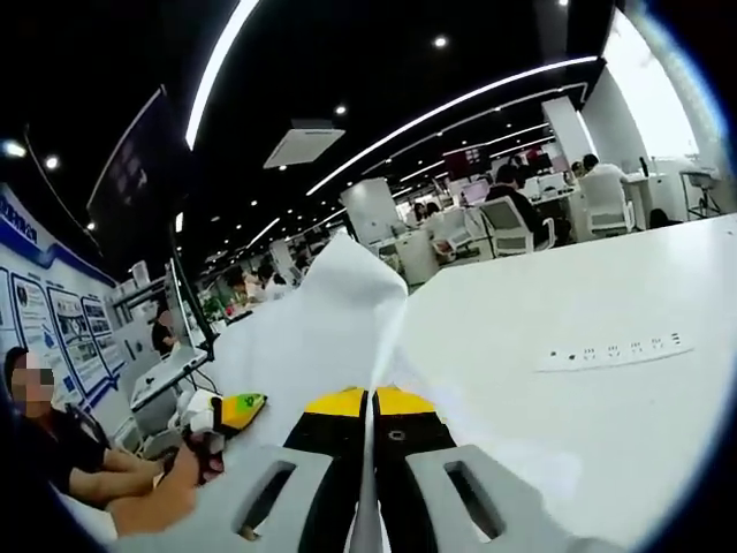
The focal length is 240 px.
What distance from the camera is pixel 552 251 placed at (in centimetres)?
64.4

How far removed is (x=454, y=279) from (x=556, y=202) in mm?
2398

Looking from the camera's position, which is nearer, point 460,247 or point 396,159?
point 460,247

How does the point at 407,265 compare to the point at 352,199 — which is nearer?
the point at 407,265

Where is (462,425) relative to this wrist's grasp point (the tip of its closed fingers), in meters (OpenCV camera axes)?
(0.104, 0.124, 0.115)

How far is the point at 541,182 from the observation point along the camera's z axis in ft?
7.97

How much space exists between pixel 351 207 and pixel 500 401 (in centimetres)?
553.7

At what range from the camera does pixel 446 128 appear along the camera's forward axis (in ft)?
13.96

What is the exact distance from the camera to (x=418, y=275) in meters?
3.58

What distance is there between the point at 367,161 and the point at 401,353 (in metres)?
5.63

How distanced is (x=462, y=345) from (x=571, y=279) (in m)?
0.33

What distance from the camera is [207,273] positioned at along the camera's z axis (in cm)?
478.9

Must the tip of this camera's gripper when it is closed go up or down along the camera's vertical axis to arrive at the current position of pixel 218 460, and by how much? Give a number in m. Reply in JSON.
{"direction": "down", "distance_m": 0.124}

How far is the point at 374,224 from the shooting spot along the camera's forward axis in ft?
18.21

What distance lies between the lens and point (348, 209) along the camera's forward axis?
17.865ft

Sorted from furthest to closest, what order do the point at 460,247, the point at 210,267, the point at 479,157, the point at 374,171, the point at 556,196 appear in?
the point at 374,171 → the point at 210,267 → the point at 460,247 → the point at 479,157 → the point at 556,196

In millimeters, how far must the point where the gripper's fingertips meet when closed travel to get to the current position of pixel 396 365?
338

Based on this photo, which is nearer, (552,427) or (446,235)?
(552,427)

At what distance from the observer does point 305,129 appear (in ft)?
8.12

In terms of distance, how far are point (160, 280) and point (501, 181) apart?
17.492 ft

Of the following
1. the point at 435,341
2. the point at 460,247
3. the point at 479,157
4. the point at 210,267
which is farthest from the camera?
the point at 210,267

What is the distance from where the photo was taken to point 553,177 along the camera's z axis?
2.31 meters

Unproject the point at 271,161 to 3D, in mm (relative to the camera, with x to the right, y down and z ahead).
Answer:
(-1372, -1662, 2926)

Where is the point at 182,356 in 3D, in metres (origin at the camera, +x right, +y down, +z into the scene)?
(-0.505, 0.208, 0.490)

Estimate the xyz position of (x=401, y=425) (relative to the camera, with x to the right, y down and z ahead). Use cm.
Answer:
(1.3, 6.0, 8.7)

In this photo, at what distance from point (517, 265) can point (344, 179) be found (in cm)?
539.1

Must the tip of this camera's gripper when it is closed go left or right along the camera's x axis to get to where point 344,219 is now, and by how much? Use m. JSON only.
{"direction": "left", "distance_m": 0.550}
